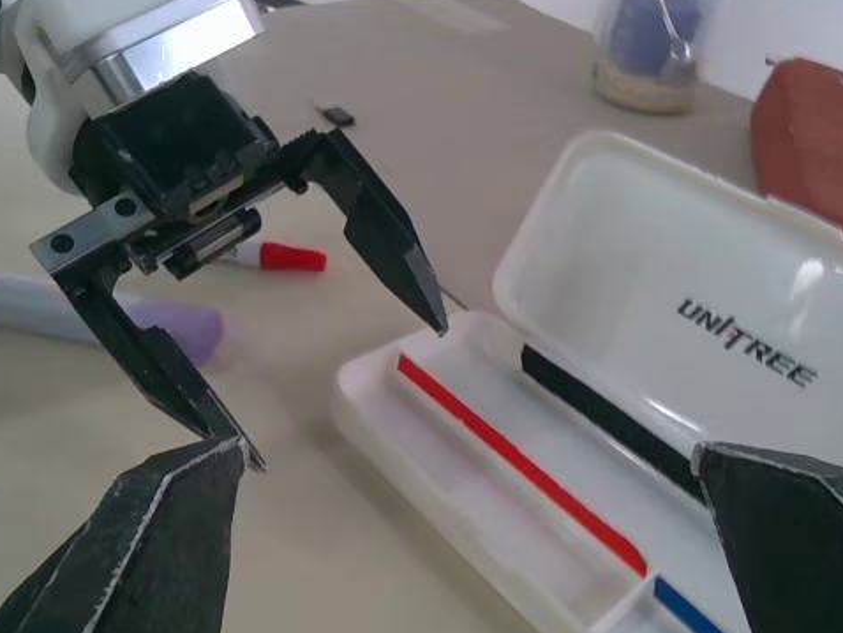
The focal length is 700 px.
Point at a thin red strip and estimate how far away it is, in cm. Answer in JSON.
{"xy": [625, 551], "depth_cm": 24.5}
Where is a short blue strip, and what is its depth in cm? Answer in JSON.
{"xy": [676, 603], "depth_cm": 23.2}
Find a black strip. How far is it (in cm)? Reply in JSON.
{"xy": [538, 367], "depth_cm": 29.9}
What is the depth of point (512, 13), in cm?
75.0
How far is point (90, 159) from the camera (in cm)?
19.6
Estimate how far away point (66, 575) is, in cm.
6.3
